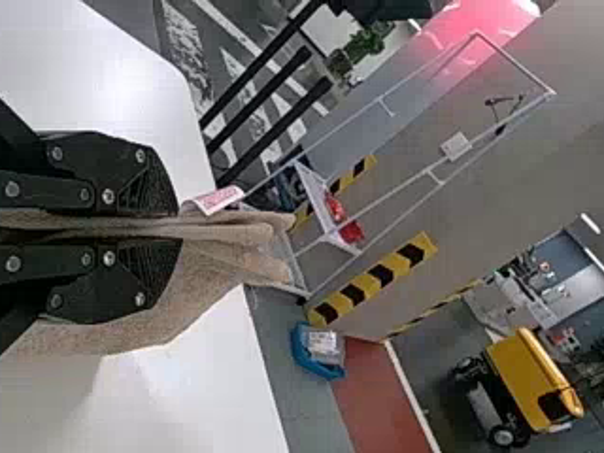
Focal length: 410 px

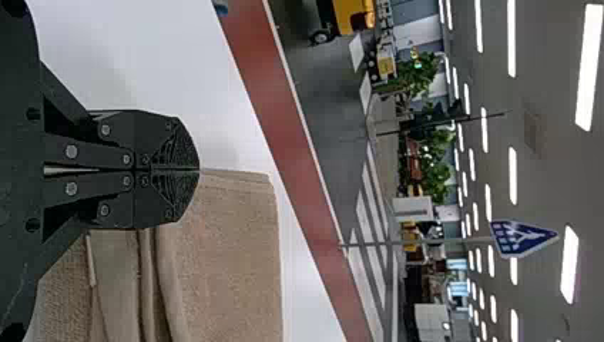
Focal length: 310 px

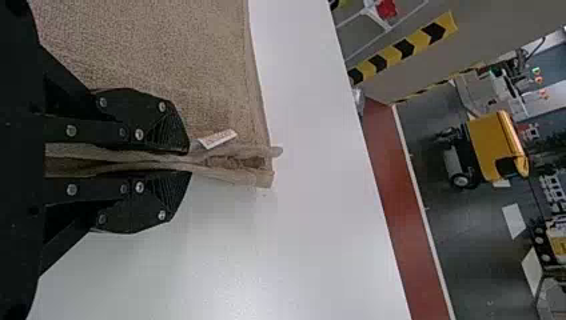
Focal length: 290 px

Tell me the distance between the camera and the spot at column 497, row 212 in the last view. 4.93 m
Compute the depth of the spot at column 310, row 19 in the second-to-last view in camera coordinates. 3.97 m
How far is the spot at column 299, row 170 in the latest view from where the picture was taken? 0.30 m
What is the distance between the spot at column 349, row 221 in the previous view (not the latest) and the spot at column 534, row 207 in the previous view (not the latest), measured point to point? 3.46 m
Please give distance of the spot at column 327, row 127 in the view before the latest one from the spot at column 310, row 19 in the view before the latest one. 1.43 m
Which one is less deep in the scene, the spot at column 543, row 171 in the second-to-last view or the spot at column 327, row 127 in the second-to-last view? the spot at column 327, row 127 in the second-to-last view
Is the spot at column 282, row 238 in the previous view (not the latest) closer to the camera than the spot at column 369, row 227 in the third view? no
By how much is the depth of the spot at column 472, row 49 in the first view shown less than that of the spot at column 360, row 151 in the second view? 3.46 m
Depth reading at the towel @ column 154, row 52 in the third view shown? 0.22 m
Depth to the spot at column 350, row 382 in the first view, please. 2.29 m
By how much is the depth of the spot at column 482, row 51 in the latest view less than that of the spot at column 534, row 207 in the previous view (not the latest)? 3.15 m
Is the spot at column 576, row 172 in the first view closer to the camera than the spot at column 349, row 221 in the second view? yes
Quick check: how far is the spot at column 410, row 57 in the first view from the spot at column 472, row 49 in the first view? 0.40 m
